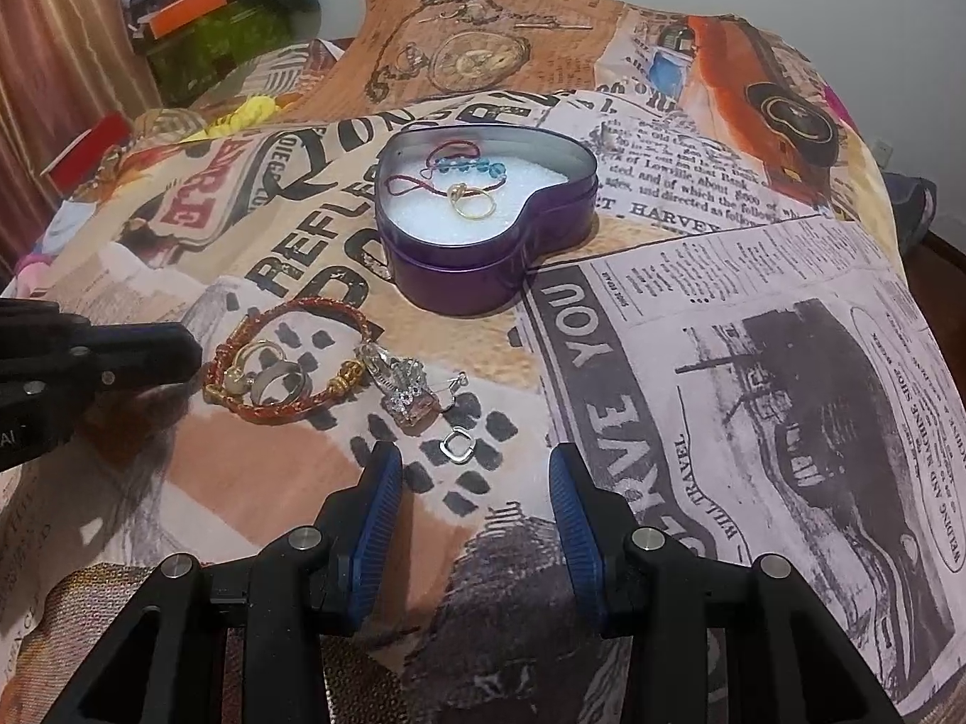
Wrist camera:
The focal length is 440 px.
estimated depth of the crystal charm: 15 centimetres
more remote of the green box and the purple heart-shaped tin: the green box
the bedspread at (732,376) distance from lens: 14 centimetres
